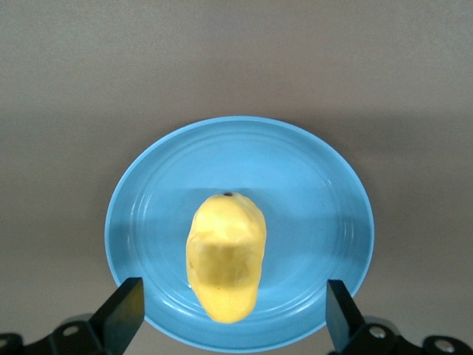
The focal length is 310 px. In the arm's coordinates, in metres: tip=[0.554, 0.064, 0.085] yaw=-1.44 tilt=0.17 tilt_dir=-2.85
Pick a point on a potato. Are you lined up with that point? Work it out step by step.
Potato: at (226, 255)
Where the gripper would land: (239, 256)
Error right in the picture ≈ -0.008 m
Error up in the picture ≈ 0.002 m
Picture right, in the arm's axes = (cos(yaw), sin(yaw)) = (cos(-1.44), sin(-1.44)) = (0.130, -0.991)
Picture up, in the arm's axes = (-sin(yaw), cos(yaw)) = (0.991, 0.130)
Move = error right · picture right + error up · picture up = -0.008 · (0.130, -0.991) + 0.002 · (0.991, 0.130) = (0.001, 0.008) m
New position = tip + move = (0.554, 0.064) + (0.001, 0.008) = (0.555, 0.072) m
Length of the move = √(0.001² + 0.008²) = 0.008 m
Lined up (within 0.02 m)? 0.008 < 0.02, so yes
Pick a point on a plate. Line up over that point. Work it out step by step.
Plate: at (321, 187)
Where the gripper would land: (239, 256)
Error right in the picture ≈ 0.061 m
Error up in the picture ≈ 0.027 m
Picture right, in the arm's axes = (cos(yaw), sin(yaw)) = (cos(-1.44), sin(-1.44)) = (0.130, -0.991)
Picture up, in the arm's axes = (-sin(yaw), cos(yaw)) = (0.991, 0.130)
Move = error right · picture right + error up · picture up = 0.061 · (0.130, -0.991) + 0.027 · (0.991, 0.130) = (0.035, -0.057) m
New position = tip + move = (0.554, 0.064) + (0.035, -0.057) = (0.589, 0.007) m
Length of the move = √(0.035² + (-0.057)²) = 0.067 m
Already lined up (within 0.02 m)? 0.067 ≥ 0.02, so no
